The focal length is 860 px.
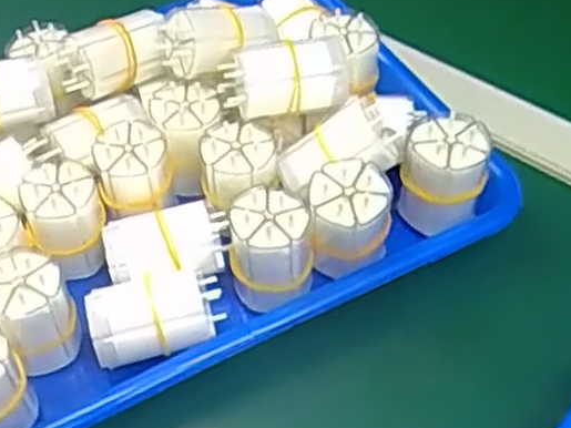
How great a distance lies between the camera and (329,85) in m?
0.45

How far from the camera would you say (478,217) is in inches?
17.89

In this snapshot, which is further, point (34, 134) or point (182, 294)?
point (34, 134)

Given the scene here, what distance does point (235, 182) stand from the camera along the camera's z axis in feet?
1.42

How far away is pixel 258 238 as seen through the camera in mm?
406

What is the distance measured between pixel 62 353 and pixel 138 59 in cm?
17.4

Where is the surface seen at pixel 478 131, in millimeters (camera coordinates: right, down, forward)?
(95, -41, 441)

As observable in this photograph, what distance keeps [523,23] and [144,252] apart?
17.40 inches

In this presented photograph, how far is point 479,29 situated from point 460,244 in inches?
15.35

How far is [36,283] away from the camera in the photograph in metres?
0.39

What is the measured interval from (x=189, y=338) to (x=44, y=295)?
72 mm

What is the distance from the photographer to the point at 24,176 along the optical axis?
42.7 centimetres

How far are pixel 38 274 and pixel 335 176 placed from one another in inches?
5.86

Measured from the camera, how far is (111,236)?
433 millimetres

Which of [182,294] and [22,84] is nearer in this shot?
[182,294]

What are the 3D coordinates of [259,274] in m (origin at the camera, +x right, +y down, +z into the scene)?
(-0.013, 0.029, 0.424)

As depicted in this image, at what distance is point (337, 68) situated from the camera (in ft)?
1.49

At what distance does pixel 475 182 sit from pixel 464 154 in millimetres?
16

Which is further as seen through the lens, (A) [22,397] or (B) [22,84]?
(B) [22,84]

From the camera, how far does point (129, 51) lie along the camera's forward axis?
1.554ft

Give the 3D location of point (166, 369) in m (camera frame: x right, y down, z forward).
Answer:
(-0.055, 0.072, 0.400)
